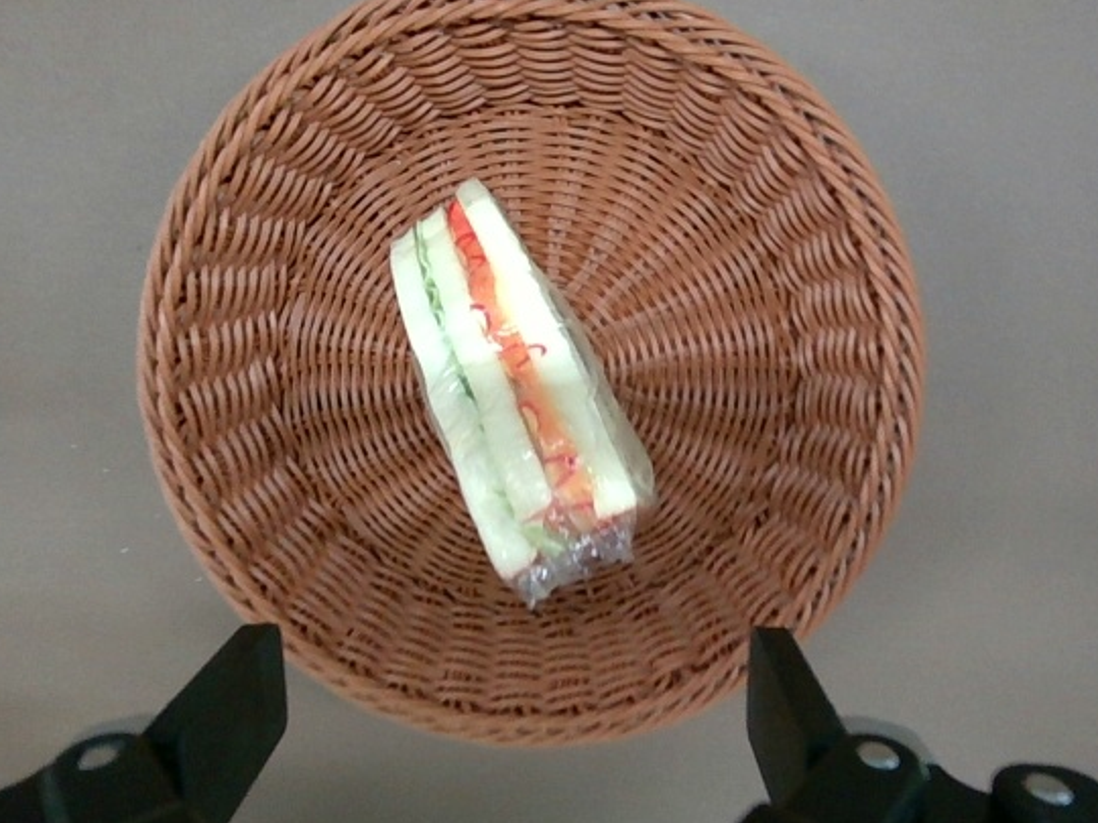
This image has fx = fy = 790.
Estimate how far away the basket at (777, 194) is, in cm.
29.6
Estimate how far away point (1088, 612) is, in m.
0.365
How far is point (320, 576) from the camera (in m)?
0.331
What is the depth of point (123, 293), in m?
0.341
